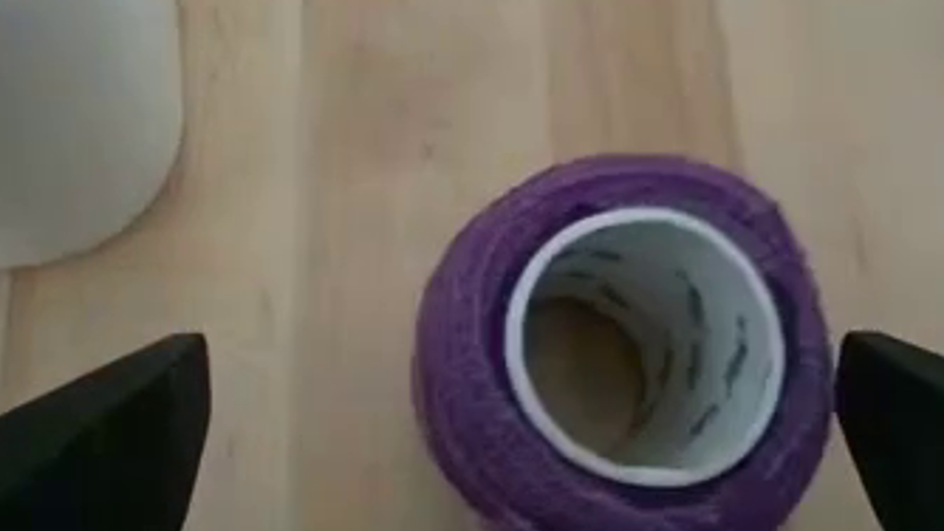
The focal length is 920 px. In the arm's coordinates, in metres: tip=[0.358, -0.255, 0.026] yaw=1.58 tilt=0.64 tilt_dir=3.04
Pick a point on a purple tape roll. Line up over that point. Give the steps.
Purple tape roll: at (623, 354)
Going straight down, the gripper lands at: (530, 366)
Error right in the image ≈ 0.022 m
Error up in the image ≈ 0.007 m
Image right, in the arm's axes = (cos(yaw), sin(yaw)) = (cos(1.58), sin(1.58)) = (-0.009, 1.000)
Image up, in the arm's axes = (-sin(yaw), cos(yaw)) = (-1.000, -0.009)
Move = error right * image right + error up * image up = 0.022 * (-0.009, 1.000) + 0.007 * (-1.000, -0.009) = (-0.007, 0.022) m
Target = tip + move = (0.358, -0.255) + (-0.007, 0.022) = (0.351, -0.233) m
Distance to move = sqrt((-0.007)^2 + 0.022^2) = 0.023 m
Already lined up (within 0.02 m)? 0.023 >= 0.02, so no
